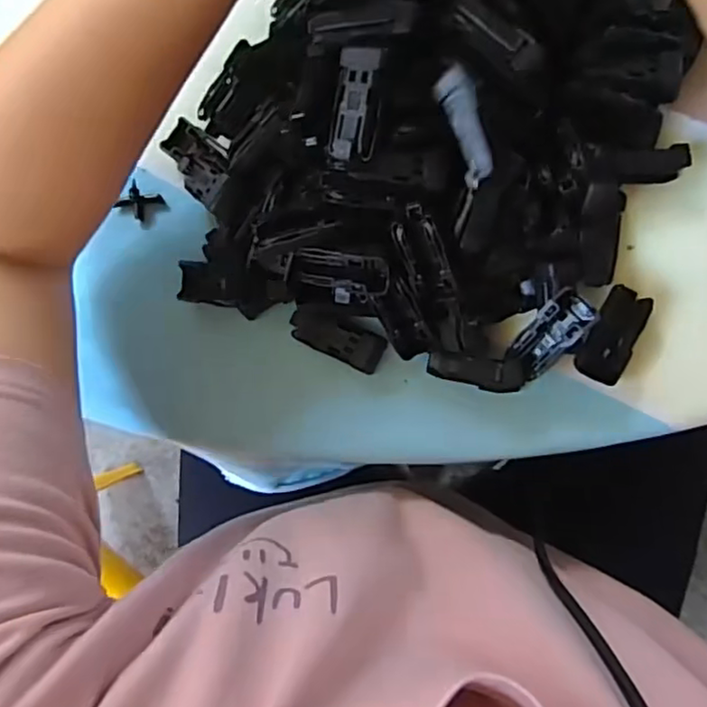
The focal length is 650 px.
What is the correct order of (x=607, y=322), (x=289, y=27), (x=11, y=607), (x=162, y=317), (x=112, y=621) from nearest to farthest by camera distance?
1. (x=11, y=607)
2. (x=112, y=621)
3. (x=289, y=27)
4. (x=607, y=322)
5. (x=162, y=317)

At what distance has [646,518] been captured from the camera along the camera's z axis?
62.4 centimetres

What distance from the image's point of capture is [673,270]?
32.6 cm

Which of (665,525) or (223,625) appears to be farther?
(665,525)

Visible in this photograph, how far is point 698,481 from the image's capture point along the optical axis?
1.936ft

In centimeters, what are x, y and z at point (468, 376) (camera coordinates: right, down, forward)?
(5.4, 1.0, 31.2)

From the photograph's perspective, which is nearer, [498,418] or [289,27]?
[289,27]

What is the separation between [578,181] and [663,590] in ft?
1.541

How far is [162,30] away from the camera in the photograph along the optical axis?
0.240 m

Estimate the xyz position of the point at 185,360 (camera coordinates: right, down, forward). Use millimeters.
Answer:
(-96, 4, 367)

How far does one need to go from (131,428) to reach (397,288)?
0.173 m

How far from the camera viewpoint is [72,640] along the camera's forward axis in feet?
0.660

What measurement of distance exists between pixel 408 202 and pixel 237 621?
181mm

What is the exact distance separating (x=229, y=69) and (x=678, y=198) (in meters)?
0.227

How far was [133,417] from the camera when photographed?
14.17 inches

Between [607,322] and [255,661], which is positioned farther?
[607,322]

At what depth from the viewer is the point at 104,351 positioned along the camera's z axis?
0.350 meters

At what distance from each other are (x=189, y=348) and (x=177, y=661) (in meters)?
0.189

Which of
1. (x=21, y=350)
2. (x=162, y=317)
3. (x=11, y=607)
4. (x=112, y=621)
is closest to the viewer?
(x=11, y=607)

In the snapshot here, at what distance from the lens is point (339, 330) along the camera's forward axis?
1.059 feet

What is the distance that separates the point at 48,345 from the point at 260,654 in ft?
0.498

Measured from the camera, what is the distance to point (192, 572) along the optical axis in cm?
27.0

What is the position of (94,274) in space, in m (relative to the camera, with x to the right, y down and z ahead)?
(-0.140, -0.043, 0.344)
